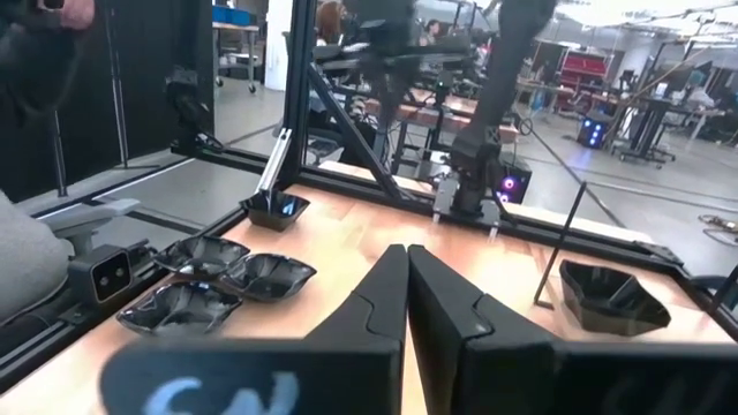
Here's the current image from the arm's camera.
Which is farther from the spot the photo was taken from, the surface at 528,333 or the surface at 562,319? -> the surface at 562,319
What's the as-the-crow-flies distance from the surface at 492,174 to the surface at 562,319? -> 27.3 cm
Can you tell me which is farther away, the surface at 492,174 or the surface at 449,321? -> the surface at 492,174
Is the gap between the camera and the surface at 260,263 smaller than 20 cm? Reply YES or NO. -> NO
Is the surface at 242,329 more than 20 cm from where the picture was taken? Reply YES or NO. -> YES
Depth to the surface at 213,261, please. -> 42.5 cm
